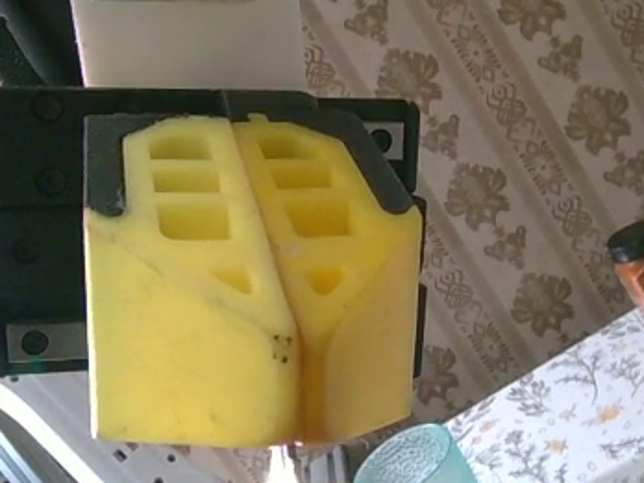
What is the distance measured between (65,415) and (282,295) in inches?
15.89

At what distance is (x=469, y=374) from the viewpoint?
30.87 inches

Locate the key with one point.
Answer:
[284,478]

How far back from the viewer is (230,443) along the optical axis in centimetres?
8.7

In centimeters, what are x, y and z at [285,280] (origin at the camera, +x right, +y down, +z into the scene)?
(-0.5, 0.5, 9.2)

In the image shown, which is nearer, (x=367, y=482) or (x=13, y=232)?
(x=13, y=232)

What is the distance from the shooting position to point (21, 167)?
0.469 ft

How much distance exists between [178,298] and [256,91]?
69 mm

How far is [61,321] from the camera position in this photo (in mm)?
160

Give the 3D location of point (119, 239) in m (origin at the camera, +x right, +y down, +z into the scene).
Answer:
(-0.027, 0.000, 0.094)

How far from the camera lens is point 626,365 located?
0.617 meters

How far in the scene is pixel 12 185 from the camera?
0.143m

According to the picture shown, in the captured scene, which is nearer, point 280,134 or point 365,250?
point 365,250

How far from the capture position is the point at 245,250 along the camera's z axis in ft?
0.309

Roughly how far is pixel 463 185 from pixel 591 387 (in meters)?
0.236

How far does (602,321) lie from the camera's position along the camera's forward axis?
77.8 cm

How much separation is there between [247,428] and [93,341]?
2.7cm
